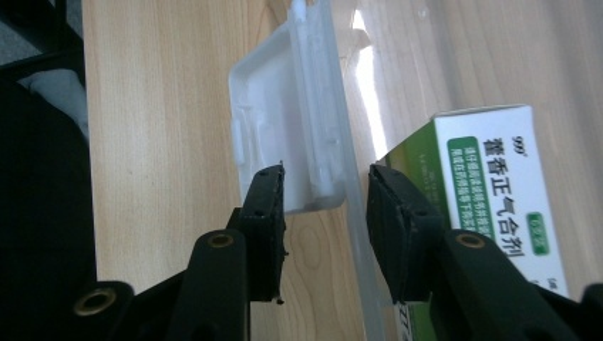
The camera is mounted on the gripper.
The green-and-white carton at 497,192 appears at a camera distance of 3.4 inches.
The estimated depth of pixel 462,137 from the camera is 3.5 inches.
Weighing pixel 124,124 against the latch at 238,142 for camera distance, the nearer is the latch at 238,142.
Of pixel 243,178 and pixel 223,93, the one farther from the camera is pixel 223,93.
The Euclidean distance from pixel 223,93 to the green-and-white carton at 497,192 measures 6.4 inches.
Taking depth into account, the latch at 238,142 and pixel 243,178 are 0.6 inches apart.
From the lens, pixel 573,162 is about 7.0 inches away.
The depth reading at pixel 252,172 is 5.3 inches.
